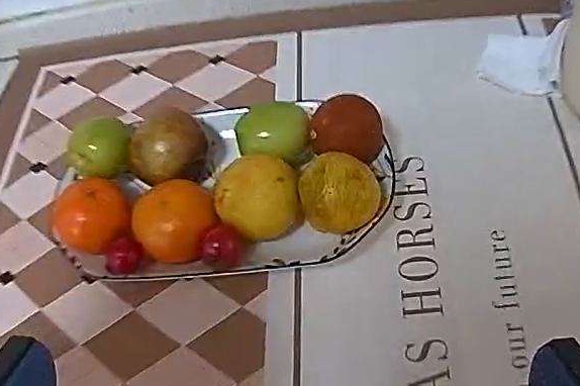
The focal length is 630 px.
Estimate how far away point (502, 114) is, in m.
0.522
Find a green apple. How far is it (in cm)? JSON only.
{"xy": [96, 146], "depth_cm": 48.2}
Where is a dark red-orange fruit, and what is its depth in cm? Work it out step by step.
Pixel: (349, 126)
Opposite edges: (310, 119), (383, 133)
Apparent span = sqrt((383 - 310)^2 + (133 - 119)^2) = 74 px
Physical span ≈ 5.6 cm
Distance from the camera = focal length * physical span / apparent span = 630 * 5.6 / 74 = 47.7 cm
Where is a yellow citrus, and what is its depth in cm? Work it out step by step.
Pixel: (259, 195)
Opposite edges: (250, 157), (263, 242)
Apparent span = sqrt((263 - 250)^2 + (242 - 157)^2) = 86 px
Physical span ≈ 6.0 cm
Distance from the camera = focal length * physical span / apparent span = 630 * 6.0 / 86 = 44.0 cm
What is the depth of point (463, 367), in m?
0.393
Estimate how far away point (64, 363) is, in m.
0.437
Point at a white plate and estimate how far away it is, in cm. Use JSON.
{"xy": [365, 235], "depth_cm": 46.8}
